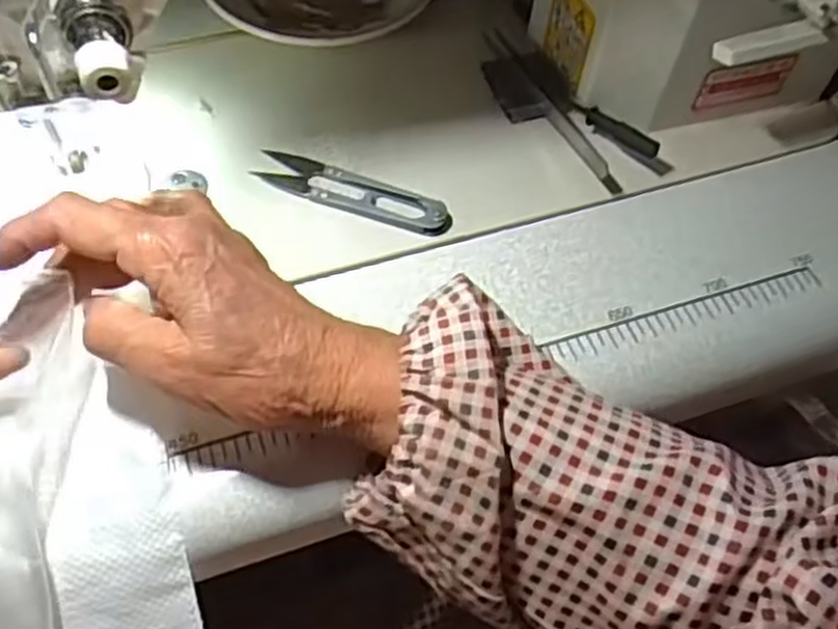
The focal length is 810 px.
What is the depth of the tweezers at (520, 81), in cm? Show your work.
Edges: (484, 34), (622, 189)
True span parallel to the image plane ≈ 11.4 cm
Span in the image = √((622 − 484)² + (189 − 34)²) = 208 px
Distance = focal length × true span / span in the image = 810 × 11.4 / 208 = 44.4 cm
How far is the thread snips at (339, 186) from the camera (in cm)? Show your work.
Edges: (251, 171), (445, 232)
True span parallel to the image plane ≈ 10.2 cm
Span in the image = √((445 − 251)² + (232 − 171)²) = 203 px
Distance = focal length × true span / span in the image = 810 × 10.2 / 203 = 40.7 cm
